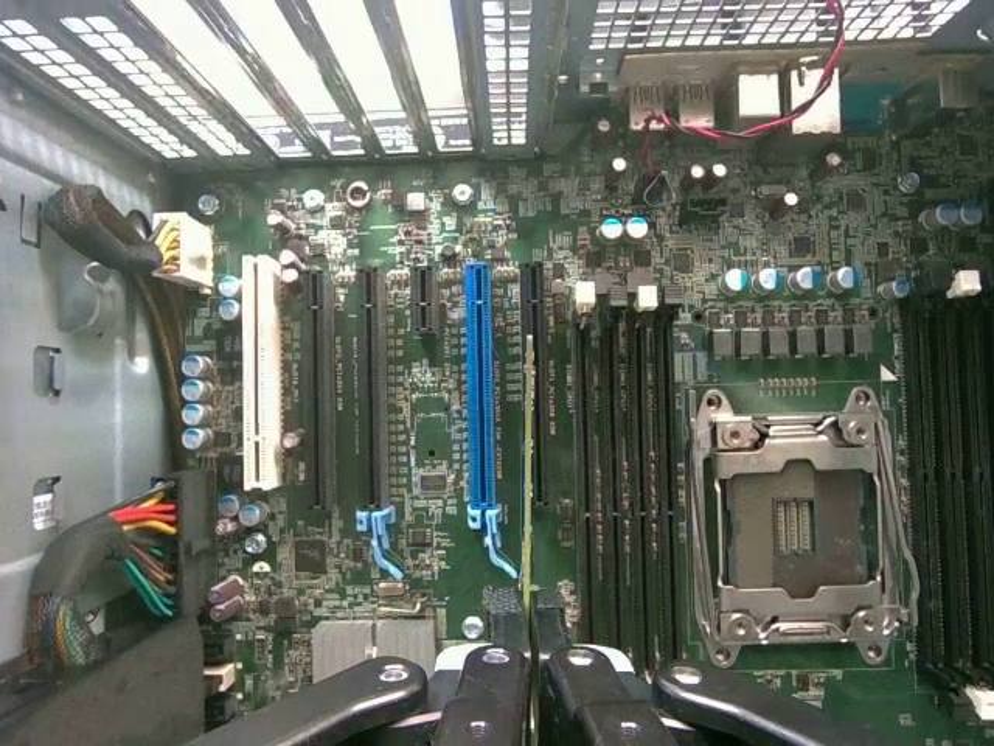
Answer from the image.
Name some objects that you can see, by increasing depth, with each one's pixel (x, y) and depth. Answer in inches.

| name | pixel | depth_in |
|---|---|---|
| multicolored wire bundle | [58, 630] | 6.4 |
| multicolored wire bundle | [148, 521] | 7.9 |
| green computer motherboard | [494, 375] | 9.2 |

